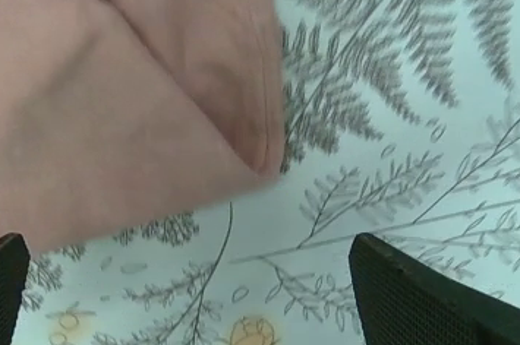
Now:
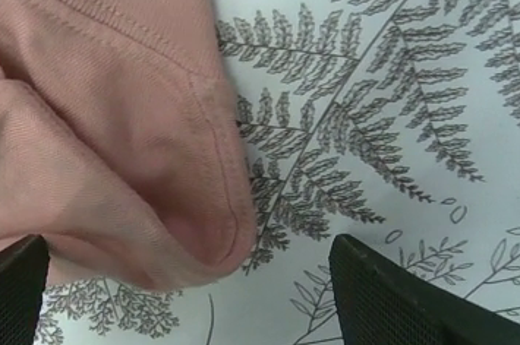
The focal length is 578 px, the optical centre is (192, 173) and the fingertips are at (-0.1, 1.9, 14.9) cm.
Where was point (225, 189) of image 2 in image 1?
[265, 110]
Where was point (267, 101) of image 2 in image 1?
[302, 31]
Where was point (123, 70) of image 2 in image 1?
out of view
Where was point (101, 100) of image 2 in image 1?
[169, 15]
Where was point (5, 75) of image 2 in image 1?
out of view
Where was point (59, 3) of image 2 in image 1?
out of view
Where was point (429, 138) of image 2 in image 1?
[424, 69]
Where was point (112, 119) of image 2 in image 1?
[174, 34]
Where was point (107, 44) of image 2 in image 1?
out of view
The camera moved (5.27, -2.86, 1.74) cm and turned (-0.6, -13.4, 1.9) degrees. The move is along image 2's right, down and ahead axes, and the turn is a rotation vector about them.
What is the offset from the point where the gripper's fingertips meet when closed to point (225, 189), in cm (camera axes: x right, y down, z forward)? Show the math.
Match in image 1: (265, 110)
Lens distortion: small
Corrected for the turn = (265, 110) rotated by (0.6, 13.4, -1.9) degrees = (407, 95)
Parallax in x = 407 - 225 = 182 px
Pixels from centre = 407 - 192 = 215 px
Depth = (focal length * move right - pixels from centre * move ahead) / parallax = (578 * 5.27 - 215 * 1.74) / 182 = (3046.06 - 374.1) / 182 = 2671.96 / 182 = 14.7 cm
Right of the camera = (x - centre x) * depth / focal length = (225 - 192) * 14.7 / 578 = 0.8 cm
Down from the camera = (y - centre y) * depth / focal length = (189 - 173) * 14.7 / 578 = 0.4 cm
From the fingertips = (right, down, depth) - fingertips = (0.8, 0.4, 14.7) - (-0.1, 1.9, 14.9) = (0.9, -1.5, -0.2) cm
Is that point where the fingertips would close? maybe
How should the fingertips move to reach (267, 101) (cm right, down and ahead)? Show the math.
Match in image 1: (302, 31)
Lens distortion: small
Corrected for the turn = (302, 31) rotated by (0.6, 13.4, -1.9) degrees = (447, 7)
Parallax in x = 447 - 267 = 180 px
Pixels from centre = 447 - 192 = 255 px
Depth = (focal length * move right - pixels from centre * move ahead) / parallax = (578 * 5.27 - 255 * 1.74) / 180 = (3046.06 - 443.7) / 180 = 2602.36 / 180 = 14.5 cm
Right of the camera = (x - centre x) * depth / focal length = (267 - 192) * 14.5 / 578 = 1.9 cm
Down from the camera = (y - centre y) * depth / focal length = (101 - 173) * 14.5 / 578 = -1.8 cm
From the fingertips = (right, down, depth) - fingertips = (1.9, -1.8, 14.5) - (-0.1, 1.9, 14.9) = (2.0, -3.7, -0.4) cm
Is that point where the fingertips would close? no
